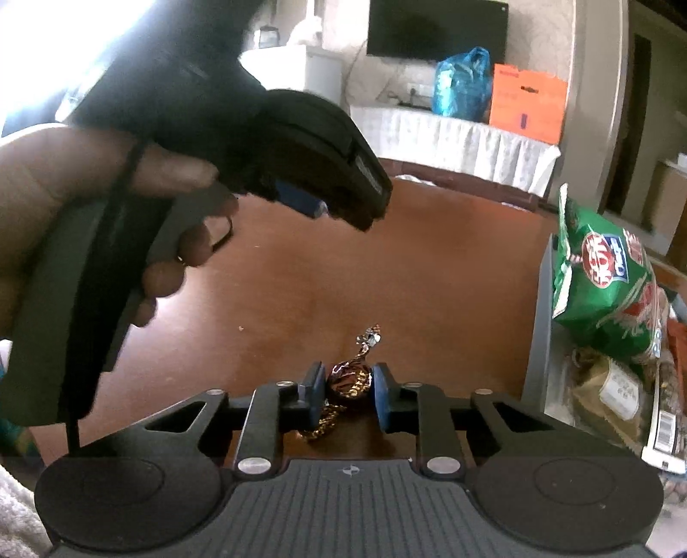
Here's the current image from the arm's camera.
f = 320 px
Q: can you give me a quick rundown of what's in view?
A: a gripper is closed around a small shiny, dark reddish and gold item on a brown table, while a hand holds a dark device on the left. on the right there's a grey box with a green snack bag and other packages in it. in the back there's a dark screen on the wall above a white-covered surface with a blue bag and an orange box.
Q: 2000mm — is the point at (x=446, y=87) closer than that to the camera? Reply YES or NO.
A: YES
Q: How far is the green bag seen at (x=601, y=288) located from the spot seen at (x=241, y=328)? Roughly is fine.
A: around 235mm
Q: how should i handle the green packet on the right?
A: grip it lightly so it doesn't get crushed
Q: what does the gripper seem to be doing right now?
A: picking up a small shiny trinket
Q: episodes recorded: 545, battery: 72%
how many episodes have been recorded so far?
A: 545 episodes have been recorded so far.
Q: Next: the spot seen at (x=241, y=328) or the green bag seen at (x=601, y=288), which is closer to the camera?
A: the green bag
